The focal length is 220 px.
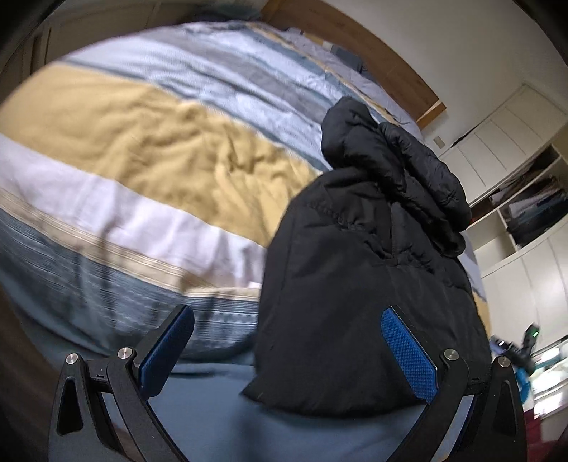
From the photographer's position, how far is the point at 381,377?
12.9 cm

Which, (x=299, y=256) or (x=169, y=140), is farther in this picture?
(x=169, y=140)

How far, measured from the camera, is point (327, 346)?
138 millimetres

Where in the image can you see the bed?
(147, 149)

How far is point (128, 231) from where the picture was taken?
15.0 cm

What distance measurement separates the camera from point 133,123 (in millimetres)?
194

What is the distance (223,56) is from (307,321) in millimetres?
593

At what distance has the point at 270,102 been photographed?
387mm

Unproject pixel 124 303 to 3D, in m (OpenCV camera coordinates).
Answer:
(-0.123, 0.054, 0.131)

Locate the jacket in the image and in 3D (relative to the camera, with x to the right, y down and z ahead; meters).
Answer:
(361, 284), at (0.069, 0.047, 0.182)

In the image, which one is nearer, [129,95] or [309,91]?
[129,95]

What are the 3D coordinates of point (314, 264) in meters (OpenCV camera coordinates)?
(0.025, 0.028, 0.182)

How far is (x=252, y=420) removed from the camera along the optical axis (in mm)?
130

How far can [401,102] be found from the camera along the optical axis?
1567 mm

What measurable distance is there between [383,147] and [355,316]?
0.298 m

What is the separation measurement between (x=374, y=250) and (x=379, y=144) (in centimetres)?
21.1

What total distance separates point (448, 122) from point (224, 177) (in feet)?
8.122

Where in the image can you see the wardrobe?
[526, 198]

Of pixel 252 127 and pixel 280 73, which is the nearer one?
pixel 252 127

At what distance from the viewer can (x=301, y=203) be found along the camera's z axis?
24.1 cm
